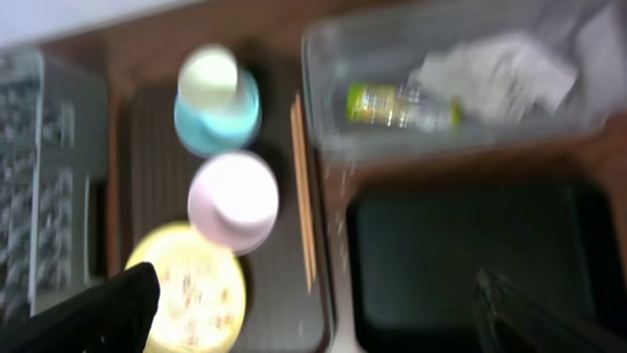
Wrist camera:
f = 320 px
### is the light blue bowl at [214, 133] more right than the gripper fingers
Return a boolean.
False

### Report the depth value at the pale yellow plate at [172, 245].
17.5 in

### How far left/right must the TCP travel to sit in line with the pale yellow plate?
Left: 7.7 in

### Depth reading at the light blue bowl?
17.6 in

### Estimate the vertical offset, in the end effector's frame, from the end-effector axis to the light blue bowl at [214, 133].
Down: 2.4 in

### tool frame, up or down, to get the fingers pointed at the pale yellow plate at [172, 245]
Down

